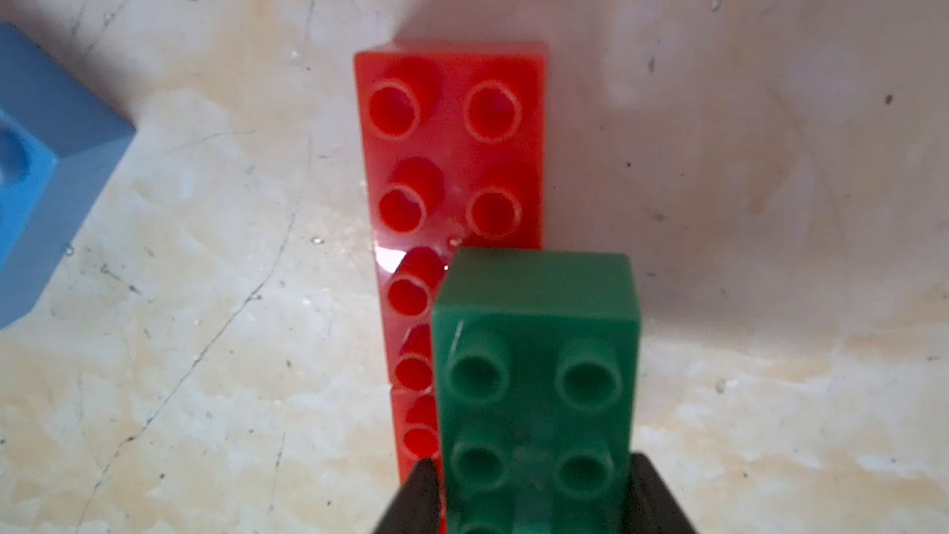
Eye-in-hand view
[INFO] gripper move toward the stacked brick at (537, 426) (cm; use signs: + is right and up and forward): (+0.2, +2.0, -0.3)
